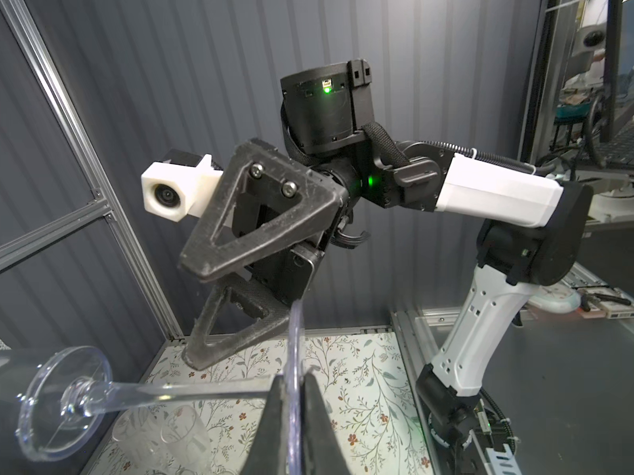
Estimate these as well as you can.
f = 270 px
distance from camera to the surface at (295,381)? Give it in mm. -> about 85 millimetres
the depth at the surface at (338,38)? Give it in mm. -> about 524 millimetres
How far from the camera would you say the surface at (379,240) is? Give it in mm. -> about 712 millimetres
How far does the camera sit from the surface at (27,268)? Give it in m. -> about 0.487 metres
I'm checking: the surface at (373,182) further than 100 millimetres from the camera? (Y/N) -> Y
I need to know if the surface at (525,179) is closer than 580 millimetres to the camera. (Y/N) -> Y
